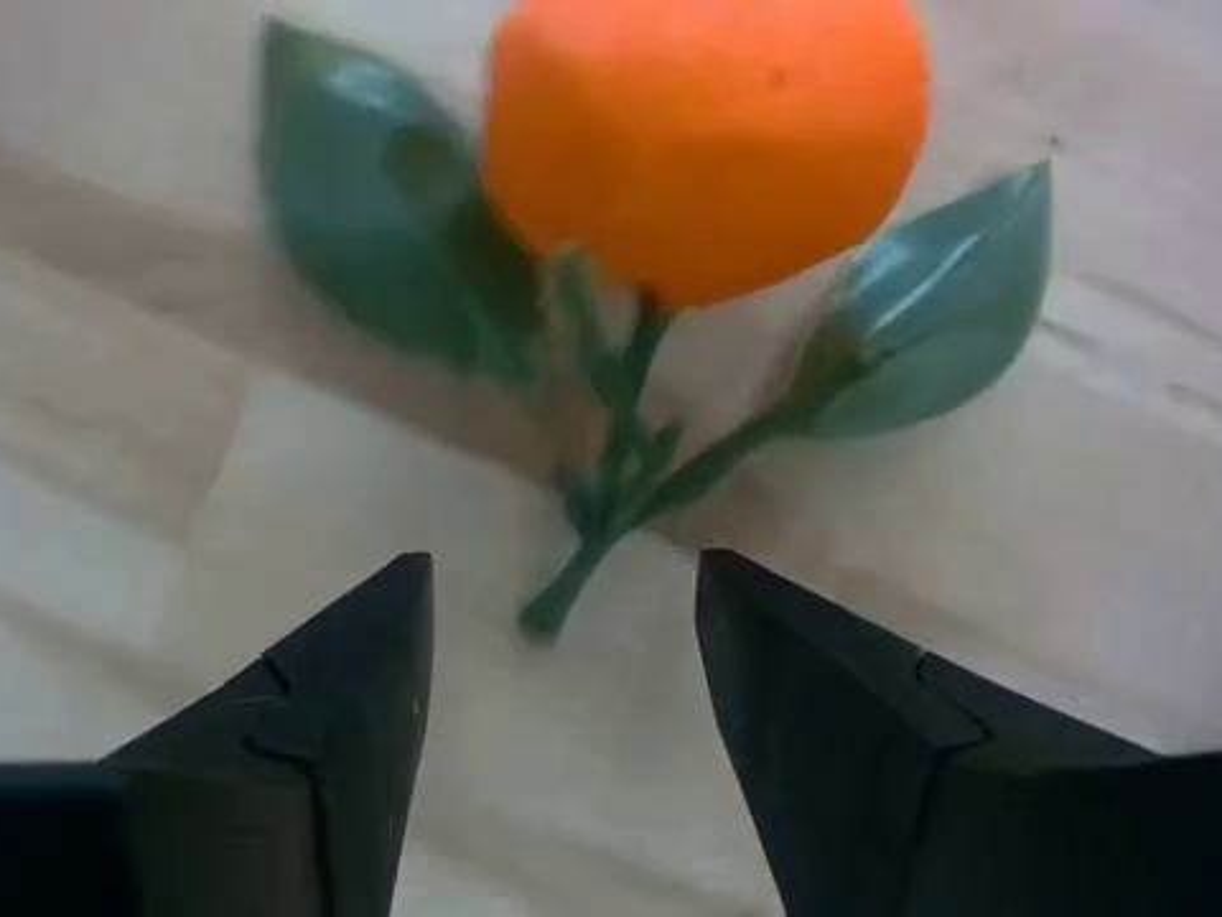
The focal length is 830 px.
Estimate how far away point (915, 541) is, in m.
0.113
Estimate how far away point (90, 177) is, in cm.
10.6
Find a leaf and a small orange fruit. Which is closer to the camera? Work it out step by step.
Leaf: pixel (393, 238), depth ~ 10.2 cm
Small orange fruit: pixel (709, 123), depth ~ 6.6 cm
Compare the depths: 6.6 < 10.2
Closer to the camera: small orange fruit
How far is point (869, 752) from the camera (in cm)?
6.9
